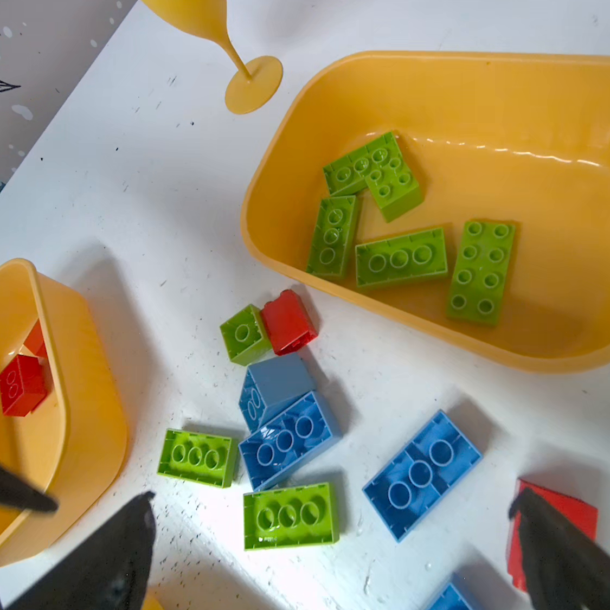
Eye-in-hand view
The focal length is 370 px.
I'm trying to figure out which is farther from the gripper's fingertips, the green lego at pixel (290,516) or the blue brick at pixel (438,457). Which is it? The green lego
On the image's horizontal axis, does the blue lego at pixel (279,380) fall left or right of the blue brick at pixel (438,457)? Left
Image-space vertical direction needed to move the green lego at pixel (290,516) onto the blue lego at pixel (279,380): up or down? Up
